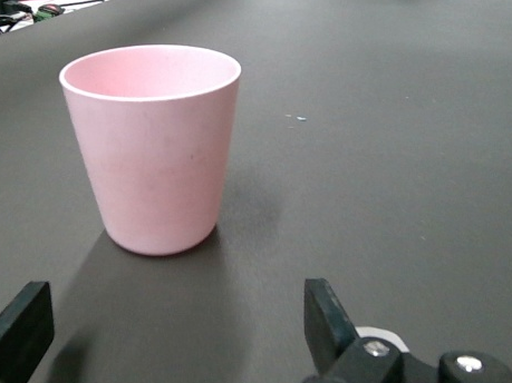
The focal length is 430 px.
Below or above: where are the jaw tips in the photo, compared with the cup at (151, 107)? In the photo, the jaw tips are below the cup at (151, 107).
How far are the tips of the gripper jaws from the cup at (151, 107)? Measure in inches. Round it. That's about 3 inches.
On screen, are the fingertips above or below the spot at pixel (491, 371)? In the picture, the fingertips are above the spot at pixel (491, 371).
